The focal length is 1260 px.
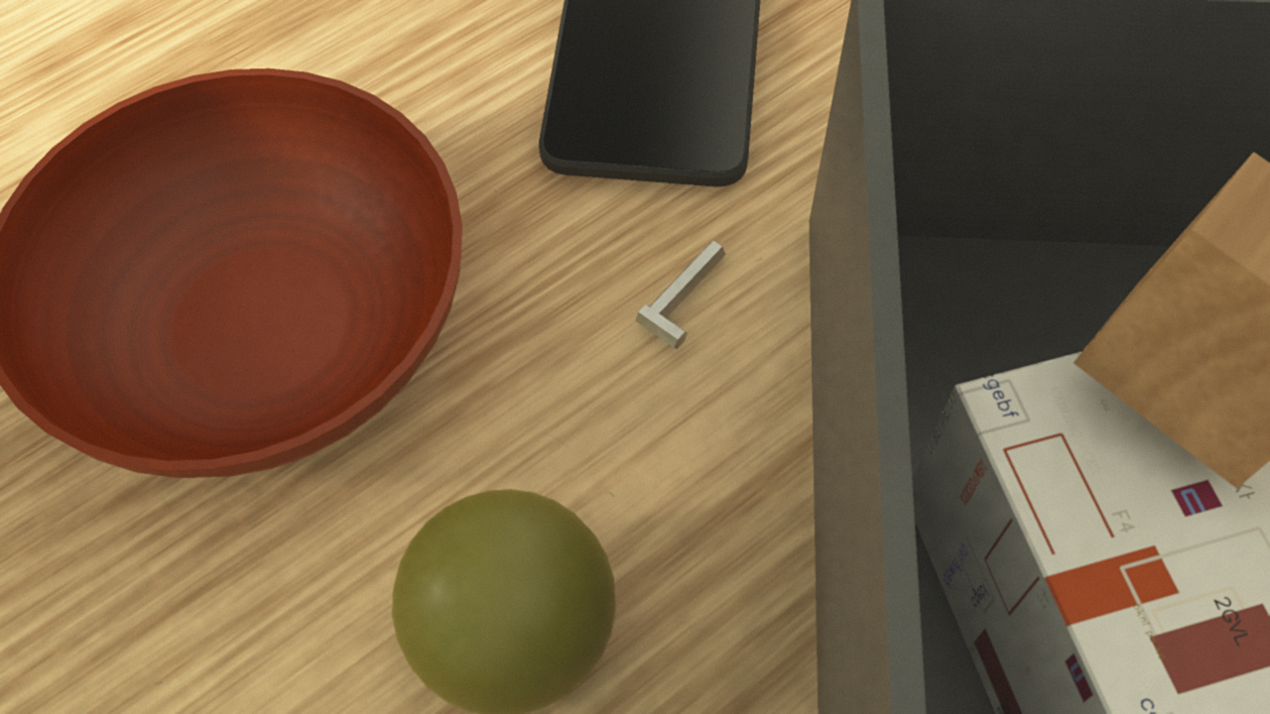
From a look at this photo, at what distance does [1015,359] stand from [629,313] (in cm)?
13.2

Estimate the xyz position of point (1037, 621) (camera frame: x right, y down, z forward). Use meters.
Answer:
(0.102, 0.067, 0.317)

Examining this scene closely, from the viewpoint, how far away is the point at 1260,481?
317mm

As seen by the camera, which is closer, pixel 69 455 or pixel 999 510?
pixel 999 510

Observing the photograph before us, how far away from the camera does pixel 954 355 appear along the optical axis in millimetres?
424

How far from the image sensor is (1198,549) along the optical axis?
30.9 cm

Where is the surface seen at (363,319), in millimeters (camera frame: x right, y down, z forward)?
(-93, -13, 431)

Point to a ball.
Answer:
[503,602]

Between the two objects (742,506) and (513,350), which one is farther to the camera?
(513,350)

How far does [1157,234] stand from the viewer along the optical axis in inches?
17.29

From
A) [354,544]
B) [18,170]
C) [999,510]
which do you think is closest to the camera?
[999,510]

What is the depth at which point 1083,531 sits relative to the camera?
311 millimetres

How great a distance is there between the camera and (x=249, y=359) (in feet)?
1.39

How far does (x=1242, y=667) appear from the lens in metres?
0.29

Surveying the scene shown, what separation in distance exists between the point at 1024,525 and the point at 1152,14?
15.0 centimetres

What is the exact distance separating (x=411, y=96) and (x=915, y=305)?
0.682 ft

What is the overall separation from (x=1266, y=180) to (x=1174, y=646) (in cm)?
11.4

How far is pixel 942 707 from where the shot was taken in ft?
1.20
